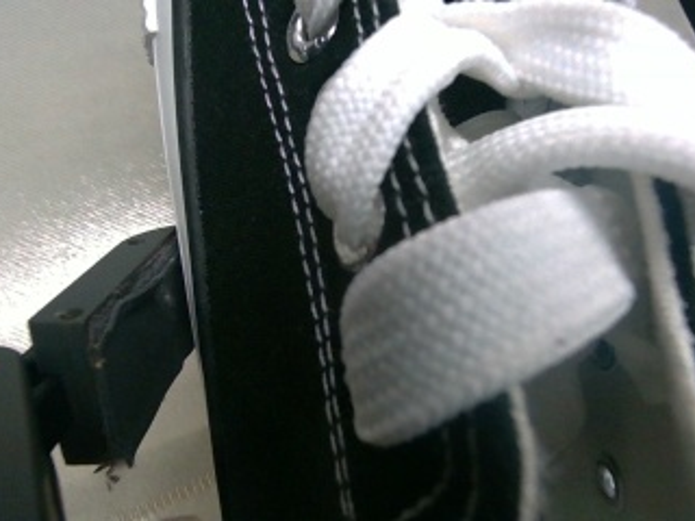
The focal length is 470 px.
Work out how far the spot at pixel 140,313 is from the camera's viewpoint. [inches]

3.1

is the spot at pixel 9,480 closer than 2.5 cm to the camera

No.

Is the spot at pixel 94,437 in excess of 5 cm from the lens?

Yes.

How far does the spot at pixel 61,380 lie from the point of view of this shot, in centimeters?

7.1

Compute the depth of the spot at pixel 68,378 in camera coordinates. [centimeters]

7.1

